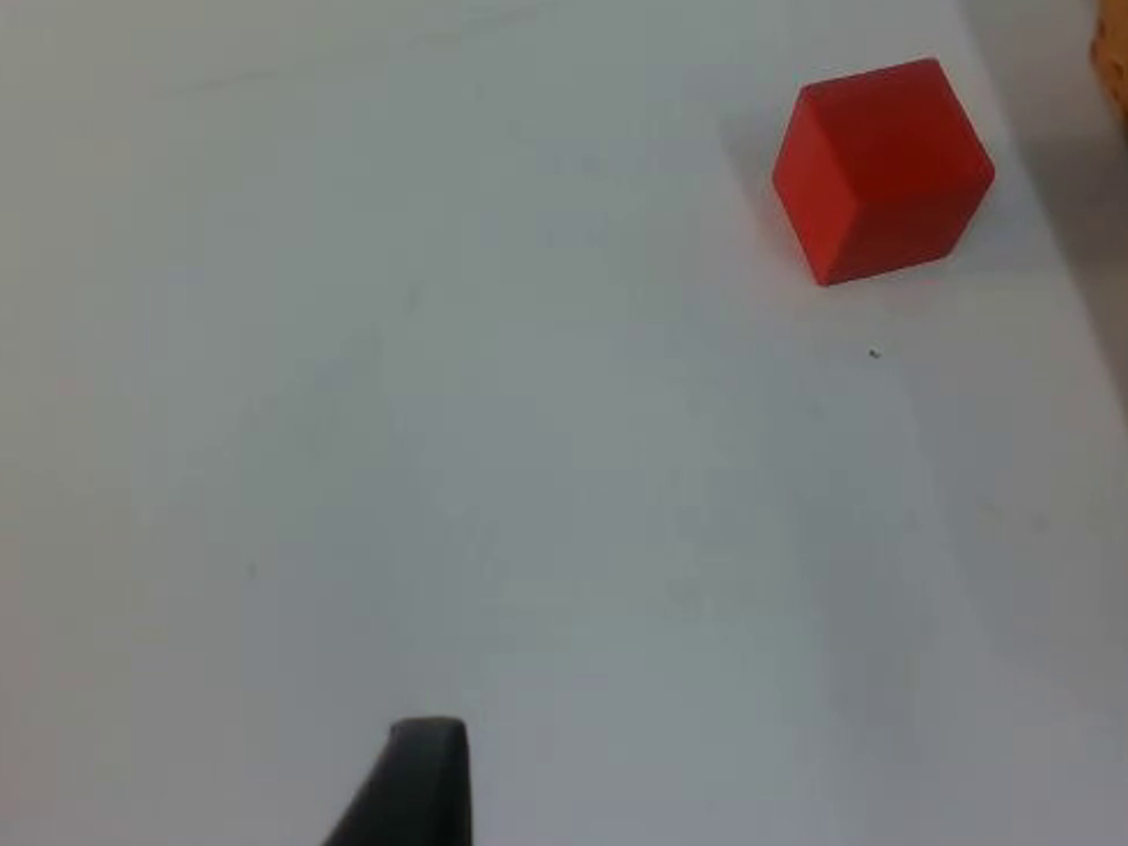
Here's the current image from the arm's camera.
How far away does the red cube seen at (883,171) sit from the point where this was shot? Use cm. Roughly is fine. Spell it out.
forty-four centimetres
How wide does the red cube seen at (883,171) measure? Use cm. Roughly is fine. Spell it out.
seven centimetres
